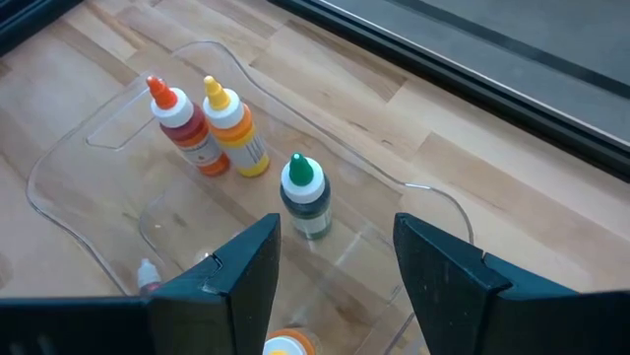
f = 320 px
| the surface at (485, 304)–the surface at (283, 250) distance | 23.4 cm |
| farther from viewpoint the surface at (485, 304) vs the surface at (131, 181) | the surface at (131, 181) |
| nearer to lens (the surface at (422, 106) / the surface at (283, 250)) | the surface at (283, 250) |
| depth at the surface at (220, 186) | 31.5 cm |
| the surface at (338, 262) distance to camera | 27.6 cm |
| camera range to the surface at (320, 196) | 20.9 cm |
